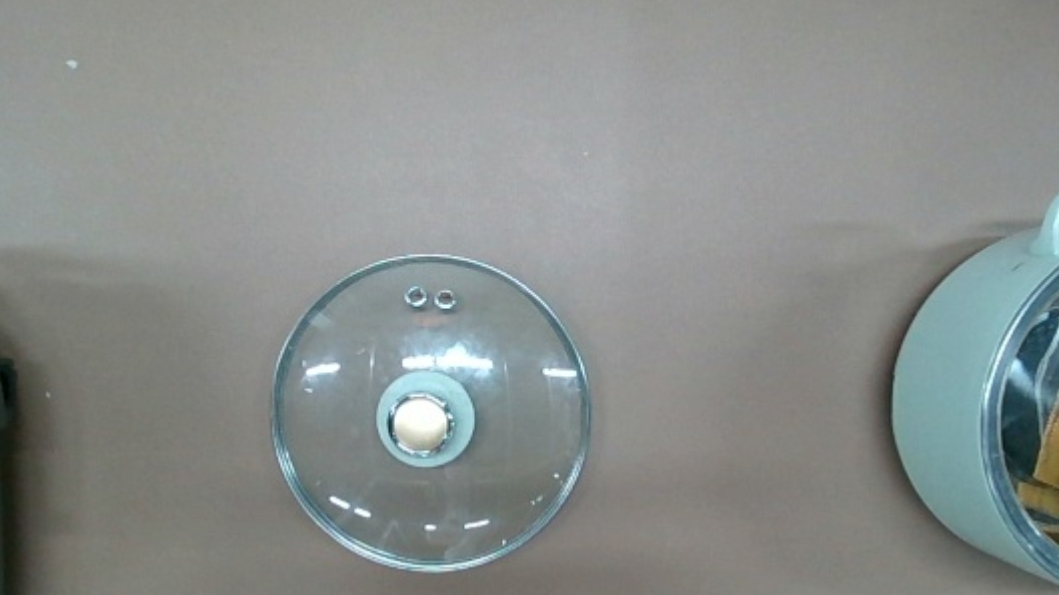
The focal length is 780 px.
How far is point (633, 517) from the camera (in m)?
0.589
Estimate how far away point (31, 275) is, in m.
0.569
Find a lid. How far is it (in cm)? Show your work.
Location: (431, 387)
Opposite edges: (273, 412), (589, 412)
Apparent size = 589 − 273 = 316 px
Physical size ≈ 23.5 cm
Distance = focal length × physical size / apparent size = 780 × 23.5 / 316 = 58.0 cm
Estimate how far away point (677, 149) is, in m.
0.562
